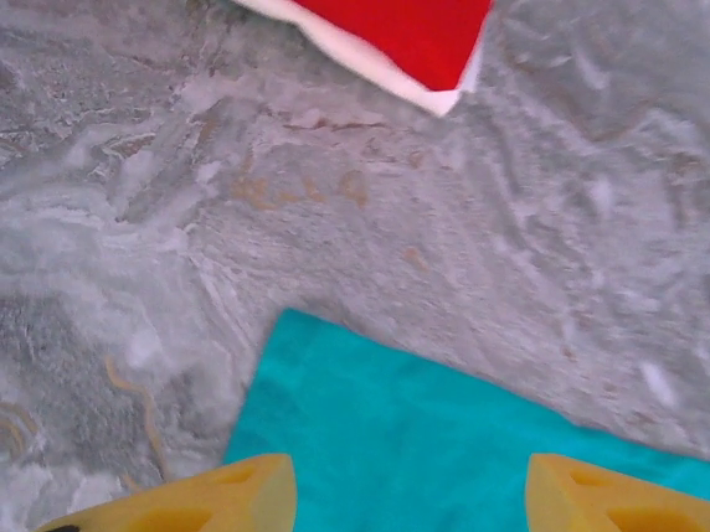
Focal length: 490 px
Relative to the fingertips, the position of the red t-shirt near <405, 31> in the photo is higher.
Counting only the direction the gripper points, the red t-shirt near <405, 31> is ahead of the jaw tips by 13 cm.
